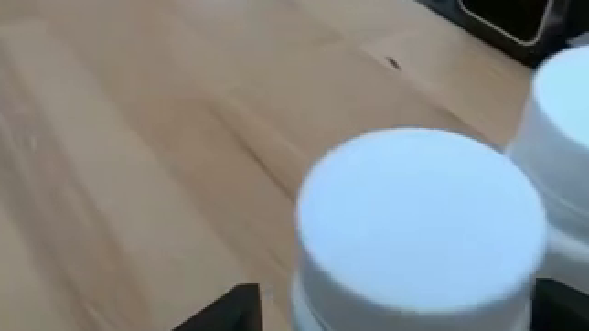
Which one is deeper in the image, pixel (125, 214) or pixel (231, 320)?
pixel (125, 214)

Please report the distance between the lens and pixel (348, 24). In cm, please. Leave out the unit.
25.7

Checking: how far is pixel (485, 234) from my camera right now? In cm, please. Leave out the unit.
8.1

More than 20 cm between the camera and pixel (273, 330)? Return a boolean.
false

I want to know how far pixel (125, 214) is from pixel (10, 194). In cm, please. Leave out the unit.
4.0

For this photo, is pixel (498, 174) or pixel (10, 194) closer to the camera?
pixel (498, 174)

